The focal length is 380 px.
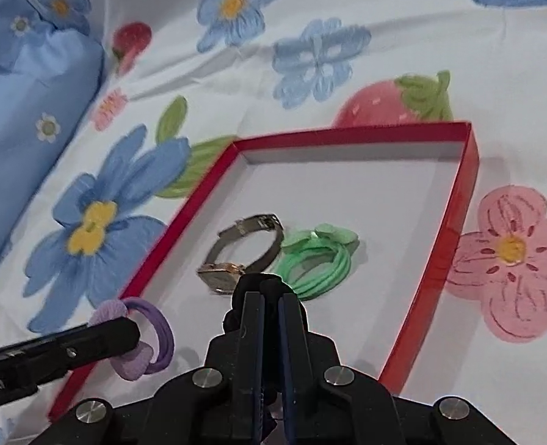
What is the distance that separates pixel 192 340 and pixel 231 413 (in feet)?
0.58

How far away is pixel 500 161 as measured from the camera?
18.4 cm

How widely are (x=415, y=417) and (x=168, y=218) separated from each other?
0.29 meters

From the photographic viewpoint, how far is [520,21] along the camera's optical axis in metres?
0.21

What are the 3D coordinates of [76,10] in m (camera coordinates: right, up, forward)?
(-0.370, 0.395, 0.554)

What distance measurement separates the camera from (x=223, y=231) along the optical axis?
280mm

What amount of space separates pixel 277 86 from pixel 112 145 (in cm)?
26.5

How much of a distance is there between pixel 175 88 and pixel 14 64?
1.467 feet

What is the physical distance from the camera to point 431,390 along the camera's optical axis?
0.14 m

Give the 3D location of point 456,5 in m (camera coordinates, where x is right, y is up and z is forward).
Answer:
(0.159, 0.184, 0.258)

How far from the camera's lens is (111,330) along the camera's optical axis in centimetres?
16.8

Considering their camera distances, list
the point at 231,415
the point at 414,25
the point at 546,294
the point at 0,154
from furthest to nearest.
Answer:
the point at 0,154
the point at 414,25
the point at 546,294
the point at 231,415

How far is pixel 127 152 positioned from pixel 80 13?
365 mm

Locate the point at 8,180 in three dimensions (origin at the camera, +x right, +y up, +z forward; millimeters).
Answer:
(-446, 66, 519)

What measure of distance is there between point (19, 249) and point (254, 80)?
1.406 feet

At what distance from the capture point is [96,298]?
31.8 cm

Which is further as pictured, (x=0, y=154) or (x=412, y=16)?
(x=0, y=154)

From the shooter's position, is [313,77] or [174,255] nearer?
[174,255]

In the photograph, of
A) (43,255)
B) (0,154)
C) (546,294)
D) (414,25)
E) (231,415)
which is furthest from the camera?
(0,154)

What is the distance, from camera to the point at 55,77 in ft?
1.81

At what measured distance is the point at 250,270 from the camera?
0.24 metres

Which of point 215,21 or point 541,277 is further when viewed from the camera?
point 215,21

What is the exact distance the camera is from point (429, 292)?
0.505 feet
